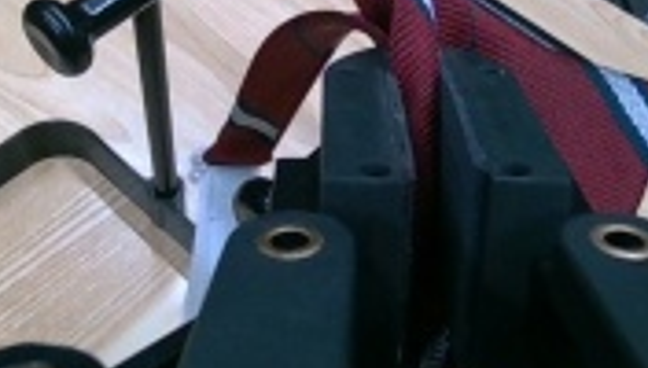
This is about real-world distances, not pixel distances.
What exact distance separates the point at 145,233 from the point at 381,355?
0.227 m

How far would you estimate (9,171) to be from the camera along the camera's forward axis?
0.983ft

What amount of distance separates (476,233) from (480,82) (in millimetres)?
23

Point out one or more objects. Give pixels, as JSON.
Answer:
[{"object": "dark red striped strap", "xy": [432, 42]}]

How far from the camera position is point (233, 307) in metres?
0.064

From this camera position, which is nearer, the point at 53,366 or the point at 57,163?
the point at 53,366

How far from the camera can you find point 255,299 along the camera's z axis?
6.5 centimetres

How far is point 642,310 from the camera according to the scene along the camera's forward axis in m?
0.061

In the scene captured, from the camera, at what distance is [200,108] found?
342mm

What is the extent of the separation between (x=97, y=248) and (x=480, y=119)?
232mm

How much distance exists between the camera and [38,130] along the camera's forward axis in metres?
0.299

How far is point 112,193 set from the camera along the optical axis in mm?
305

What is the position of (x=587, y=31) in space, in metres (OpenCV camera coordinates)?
(0.135, -0.078, 0.400)

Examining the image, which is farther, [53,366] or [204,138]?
[204,138]

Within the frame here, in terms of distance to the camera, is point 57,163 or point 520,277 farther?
point 57,163

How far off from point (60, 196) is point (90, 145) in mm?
22

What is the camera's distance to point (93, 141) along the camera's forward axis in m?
0.300

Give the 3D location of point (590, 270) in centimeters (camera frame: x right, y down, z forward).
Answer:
(2.2, 0.7, 6.6)
